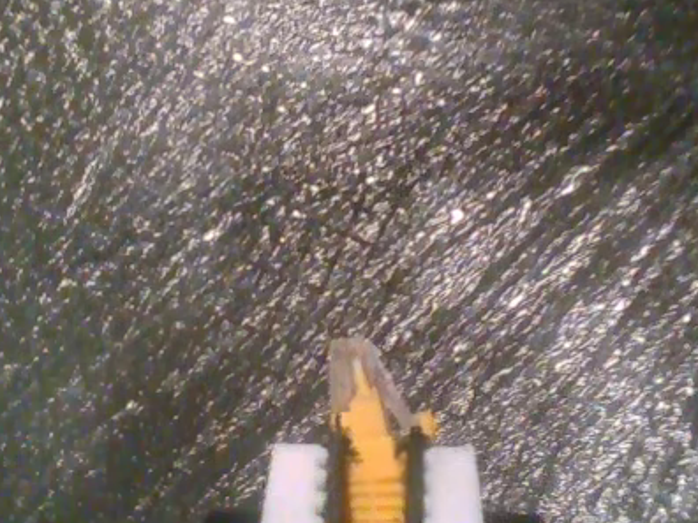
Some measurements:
Question: 20 centimetres — is the spot at (473, 25) closer than that to the camera?
Answer: no

Question: Please report the distance between the lens and the spot at (436, 198). [centimeters] Roughly is fine.
Answer: 31 centimetres

Question: Please tell me the depth of the spot at (646, 312) as seen from the camera. [centimeters] Roughly is fine.
Answer: 31 centimetres

Question: is the camera less than 13 centimetres away from the spot at (512, 219)
Answer: no

Question: the depth at the spot at (180, 198)? [centimeters] Roughly is fine.
Answer: 32 centimetres

Question: Depth of the spot at (99, 488) from the viewer? [centimeters] Roughly is fine.
Answer: 32 centimetres

